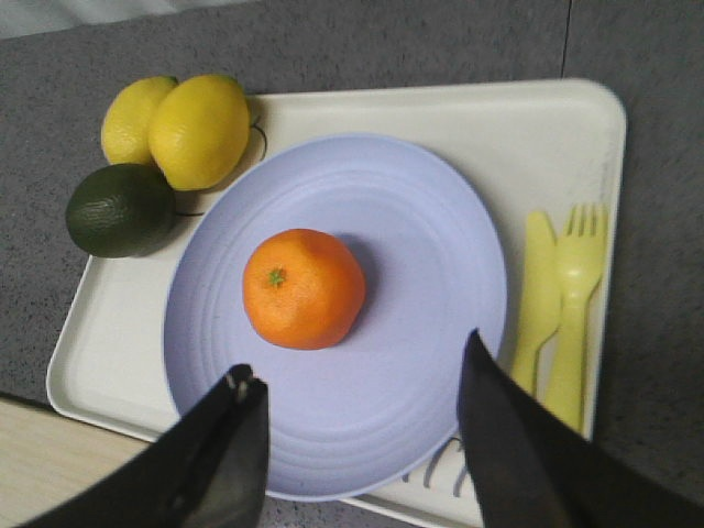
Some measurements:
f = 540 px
- Estimate depth: the spot at pixel (399,506). Answer in centimetres. Reply in plain English.
- 29.6 cm or so.
- For this image, determine the depth of the spot at pixel (611,296). Answer in centimetres. Reply in plain English.
- The camera is 29.3 cm from the spot at pixel (611,296).
- depth from camera for the spot at pixel (145,51)
Answer in centimetres. Reply in plain English.
- Looks like 51.1 cm.
